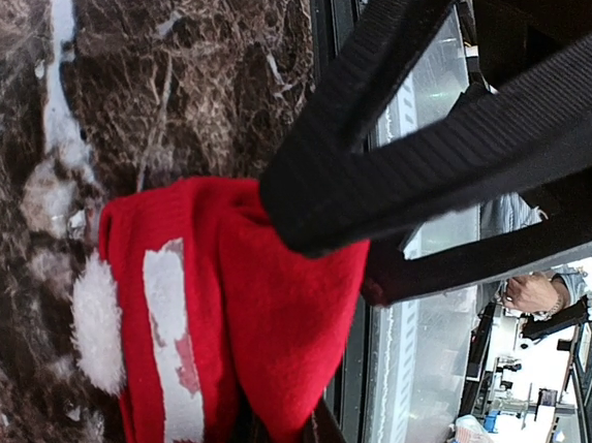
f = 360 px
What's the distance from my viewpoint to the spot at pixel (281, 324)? 71 mm
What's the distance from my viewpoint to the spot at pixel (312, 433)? 67 mm
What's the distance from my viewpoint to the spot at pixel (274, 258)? 71 mm
